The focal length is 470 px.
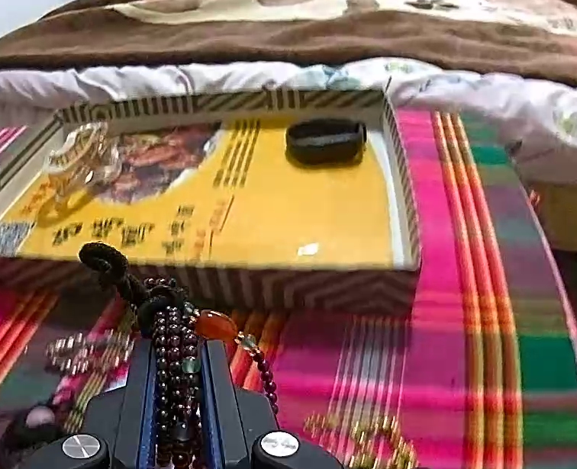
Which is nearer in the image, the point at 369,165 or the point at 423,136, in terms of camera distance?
the point at 369,165

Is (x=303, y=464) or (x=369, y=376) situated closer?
(x=303, y=464)

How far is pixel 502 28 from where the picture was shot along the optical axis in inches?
33.87

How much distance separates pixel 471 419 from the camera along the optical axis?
19.7 centimetres

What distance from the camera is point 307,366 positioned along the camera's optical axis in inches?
8.94

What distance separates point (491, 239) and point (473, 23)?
78.7 centimetres

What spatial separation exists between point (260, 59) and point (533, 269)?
23.31 inches

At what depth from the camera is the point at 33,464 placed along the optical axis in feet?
0.21

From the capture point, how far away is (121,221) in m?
0.32

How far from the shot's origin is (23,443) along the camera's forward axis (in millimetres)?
173

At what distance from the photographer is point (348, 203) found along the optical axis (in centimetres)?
32.6

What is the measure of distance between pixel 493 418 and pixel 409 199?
137 mm

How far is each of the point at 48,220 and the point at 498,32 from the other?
0.92m

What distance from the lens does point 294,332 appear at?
24.4 centimetres

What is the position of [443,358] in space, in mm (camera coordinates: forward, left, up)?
(225, -81, -61)

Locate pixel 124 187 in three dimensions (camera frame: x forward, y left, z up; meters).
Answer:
(0.356, 0.130, 0.038)
